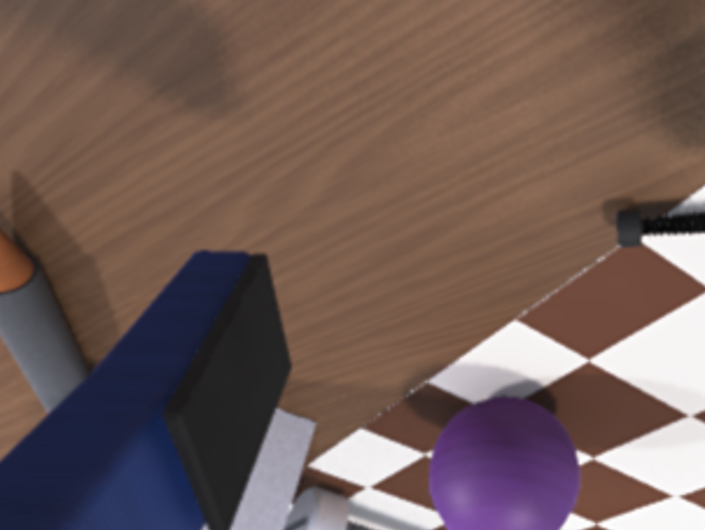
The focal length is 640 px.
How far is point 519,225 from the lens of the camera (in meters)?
0.136

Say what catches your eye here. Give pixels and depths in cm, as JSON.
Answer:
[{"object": "bolt", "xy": [675, 222], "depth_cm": 11.7}, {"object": "ball", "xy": [505, 477], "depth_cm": 15.8}, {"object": "marker", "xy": [22, 307], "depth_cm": 18.3}]

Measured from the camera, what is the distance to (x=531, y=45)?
0.342 feet

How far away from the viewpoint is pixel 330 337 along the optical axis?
185 mm

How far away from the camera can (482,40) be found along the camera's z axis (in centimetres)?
10.6
